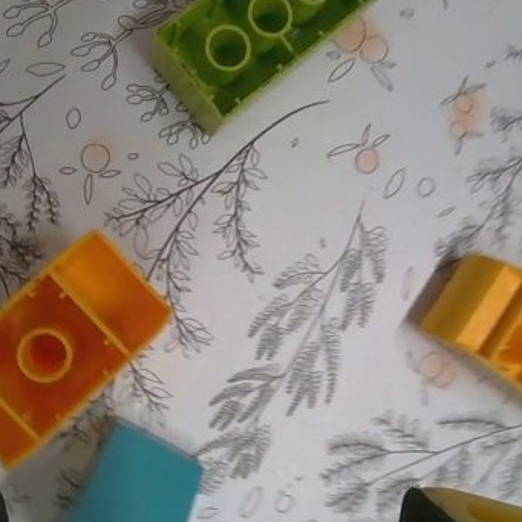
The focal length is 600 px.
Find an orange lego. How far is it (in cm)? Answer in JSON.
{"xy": [49, 351], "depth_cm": 15.0}
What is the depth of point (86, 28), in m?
0.185
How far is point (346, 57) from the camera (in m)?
0.197
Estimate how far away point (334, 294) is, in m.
0.199
